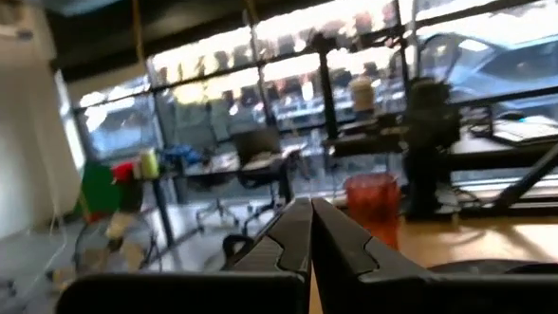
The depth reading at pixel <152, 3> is 3.49 m.
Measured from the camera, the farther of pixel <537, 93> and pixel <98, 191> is pixel <98, 191>.
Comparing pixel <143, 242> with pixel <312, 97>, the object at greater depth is pixel <312, 97>.
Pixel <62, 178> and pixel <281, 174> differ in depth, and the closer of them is pixel <281, 174>.
